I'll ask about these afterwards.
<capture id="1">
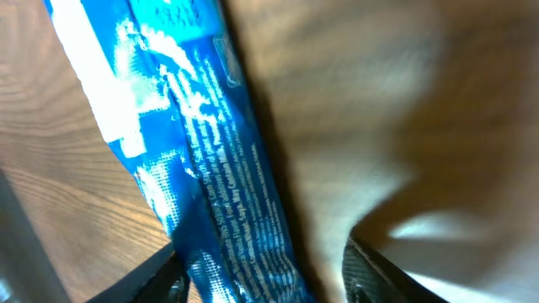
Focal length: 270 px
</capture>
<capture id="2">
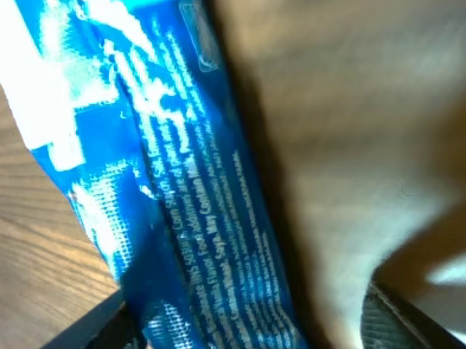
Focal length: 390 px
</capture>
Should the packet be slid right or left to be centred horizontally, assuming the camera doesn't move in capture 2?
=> right
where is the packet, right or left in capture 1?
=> left
